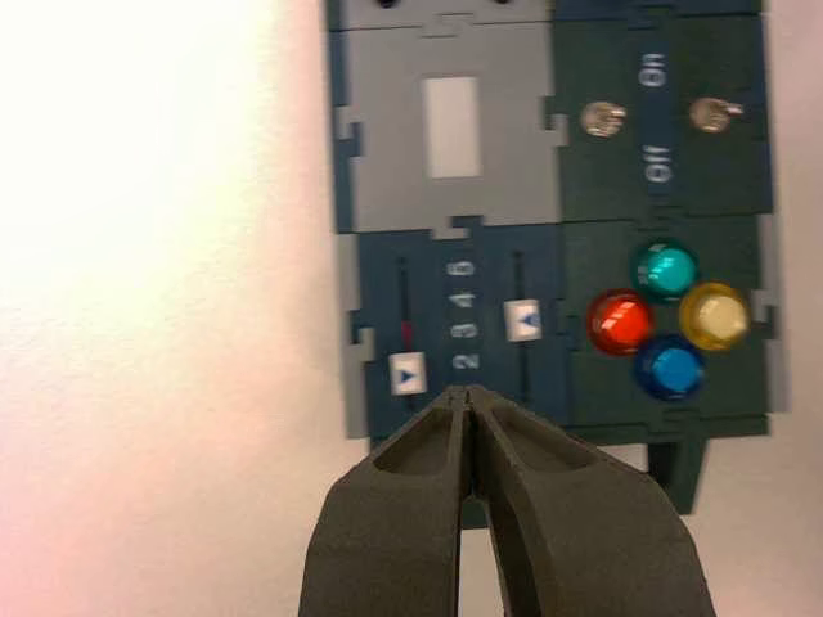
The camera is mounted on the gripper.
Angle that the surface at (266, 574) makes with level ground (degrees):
0 deg
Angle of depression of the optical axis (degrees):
89 deg
